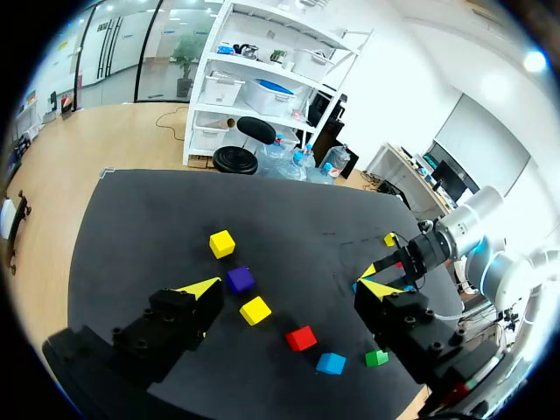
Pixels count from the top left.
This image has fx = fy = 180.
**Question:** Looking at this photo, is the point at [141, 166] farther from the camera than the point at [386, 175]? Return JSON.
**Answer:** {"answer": false}

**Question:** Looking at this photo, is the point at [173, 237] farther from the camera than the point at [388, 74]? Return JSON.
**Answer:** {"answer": false}

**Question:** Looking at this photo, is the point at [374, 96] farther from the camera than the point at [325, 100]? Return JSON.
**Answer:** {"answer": true}

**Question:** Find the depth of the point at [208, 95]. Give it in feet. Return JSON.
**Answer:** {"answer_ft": 3.5}

